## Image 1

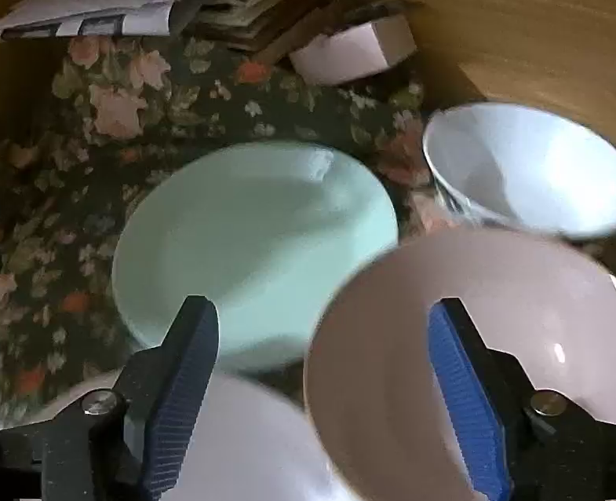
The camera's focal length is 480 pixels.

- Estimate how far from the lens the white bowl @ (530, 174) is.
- 0.324 m
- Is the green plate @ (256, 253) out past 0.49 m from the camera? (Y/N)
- N
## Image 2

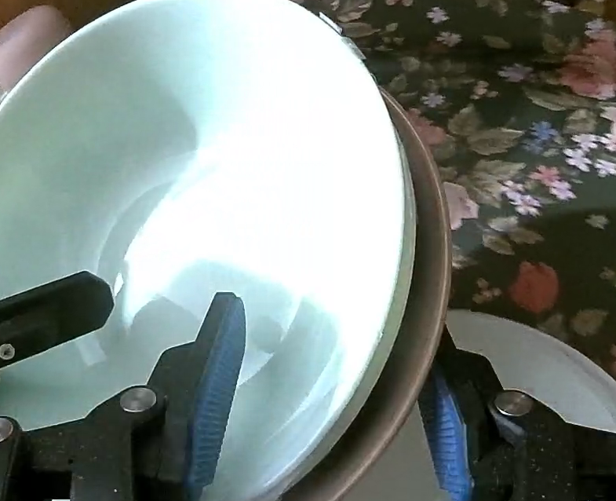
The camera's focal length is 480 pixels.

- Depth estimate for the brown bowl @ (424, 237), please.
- 0.097 m
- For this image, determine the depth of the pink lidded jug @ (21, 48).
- 0.267 m
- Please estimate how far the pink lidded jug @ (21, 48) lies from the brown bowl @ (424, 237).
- 0.308 m
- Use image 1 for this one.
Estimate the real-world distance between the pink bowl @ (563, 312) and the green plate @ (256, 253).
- 0.191 m
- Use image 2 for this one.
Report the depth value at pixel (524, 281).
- 0.221 m
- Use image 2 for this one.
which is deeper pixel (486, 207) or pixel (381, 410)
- Pixel (486, 207)
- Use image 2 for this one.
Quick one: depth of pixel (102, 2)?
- 0.354 m
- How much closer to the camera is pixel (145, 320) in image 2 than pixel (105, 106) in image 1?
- 0.206 m
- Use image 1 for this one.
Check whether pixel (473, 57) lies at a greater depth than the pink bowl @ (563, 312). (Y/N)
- Y
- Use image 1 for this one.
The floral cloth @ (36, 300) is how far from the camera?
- 0.306 m
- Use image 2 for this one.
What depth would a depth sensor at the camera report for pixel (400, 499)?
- 0.179 m
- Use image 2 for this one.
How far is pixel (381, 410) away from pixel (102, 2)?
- 0.410 m
